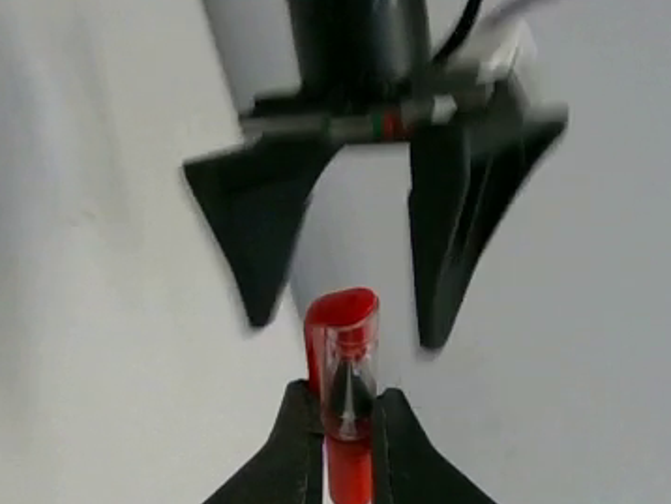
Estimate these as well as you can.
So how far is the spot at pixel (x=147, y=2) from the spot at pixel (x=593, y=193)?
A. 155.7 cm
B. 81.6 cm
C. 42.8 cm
C
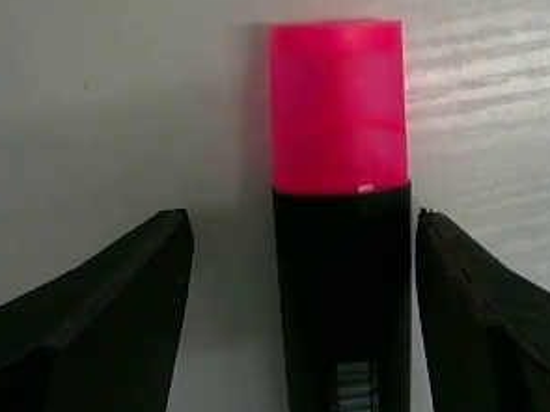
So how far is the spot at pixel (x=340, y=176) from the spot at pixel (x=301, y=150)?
0.9 cm
